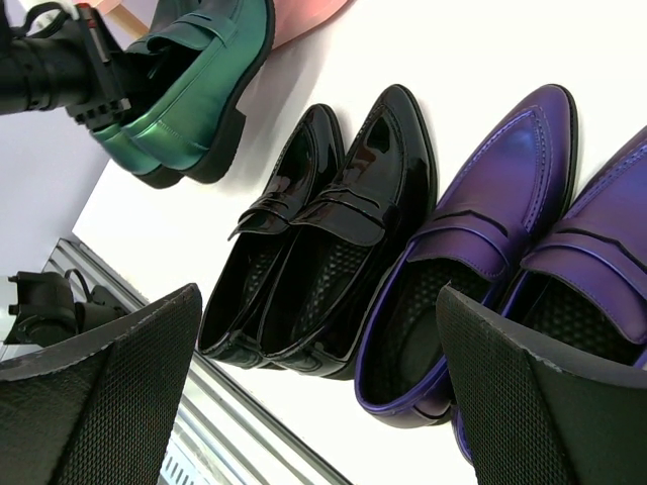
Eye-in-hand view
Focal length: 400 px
distant one of the surface at x=184, y=156, the surface at x=324, y=368 = The surface at x=184, y=156
the surface at x=553, y=412 vs the surface at x=184, y=447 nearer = The surface at x=553, y=412
farther item, the surface at x=241, y=307 vs the surface at x=258, y=121 = The surface at x=258, y=121
estimated 3D distance, the surface at x=317, y=273 to the surface at x=553, y=412 = 12.5 inches
3D dist the surface at x=184, y=156 to the surface at x=241, y=307 = 6.8 inches
depth of the surface at x=317, y=273 = 15.0 inches
the surface at x=324, y=368 / the surface at x=258, y=121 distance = 14.7 inches
